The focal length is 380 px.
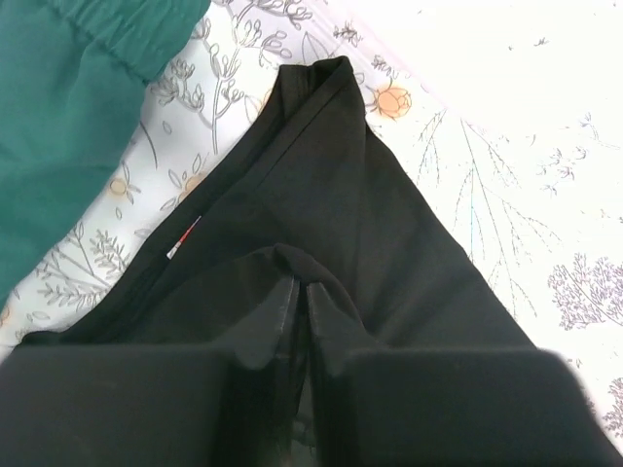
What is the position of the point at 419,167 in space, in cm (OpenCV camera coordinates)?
(6.6, -4.0, 21.9)

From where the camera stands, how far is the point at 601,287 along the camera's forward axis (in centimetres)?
24.1

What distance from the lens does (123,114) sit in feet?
0.556

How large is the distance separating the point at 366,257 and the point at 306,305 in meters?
0.118

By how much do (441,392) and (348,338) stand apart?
2.14 inches

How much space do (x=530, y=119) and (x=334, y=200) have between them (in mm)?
124

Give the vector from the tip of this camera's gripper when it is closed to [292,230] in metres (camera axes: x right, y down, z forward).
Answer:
(-0.005, -0.022, 0.065)

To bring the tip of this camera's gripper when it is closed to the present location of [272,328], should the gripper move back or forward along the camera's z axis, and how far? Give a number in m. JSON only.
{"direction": "back", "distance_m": 0.059}

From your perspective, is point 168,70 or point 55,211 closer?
point 55,211

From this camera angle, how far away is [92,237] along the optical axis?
20.9 centimetres

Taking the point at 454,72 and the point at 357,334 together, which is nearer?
the point at 357,334

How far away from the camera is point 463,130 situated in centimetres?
21.7

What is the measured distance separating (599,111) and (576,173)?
3.7cm

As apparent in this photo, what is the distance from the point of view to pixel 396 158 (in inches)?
8.52

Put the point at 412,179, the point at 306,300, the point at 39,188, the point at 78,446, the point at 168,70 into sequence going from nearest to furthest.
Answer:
the point at 78,446 < the point at 306,300 < the point at 39,188 < the point at 168,70 < the point at 412,179

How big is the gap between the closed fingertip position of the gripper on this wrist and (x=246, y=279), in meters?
0.071

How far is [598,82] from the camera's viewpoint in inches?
8.64

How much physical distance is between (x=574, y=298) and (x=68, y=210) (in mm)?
297

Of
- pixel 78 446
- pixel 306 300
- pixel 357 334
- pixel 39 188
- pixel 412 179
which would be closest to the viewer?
pixel 78 446

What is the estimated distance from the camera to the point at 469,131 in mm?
218

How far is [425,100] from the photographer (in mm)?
213

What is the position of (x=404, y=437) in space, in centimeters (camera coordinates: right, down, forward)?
(0.8, 1.5, 2.9)

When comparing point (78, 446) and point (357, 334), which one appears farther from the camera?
point (357, 334)

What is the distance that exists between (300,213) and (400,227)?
0.060 meters

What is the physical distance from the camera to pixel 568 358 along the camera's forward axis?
0.248m

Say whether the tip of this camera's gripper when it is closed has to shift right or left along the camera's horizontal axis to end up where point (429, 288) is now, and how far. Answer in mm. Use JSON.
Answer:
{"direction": "right", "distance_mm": 76}

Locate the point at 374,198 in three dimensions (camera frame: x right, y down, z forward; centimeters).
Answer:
(4.0, -2.2, 22.0)
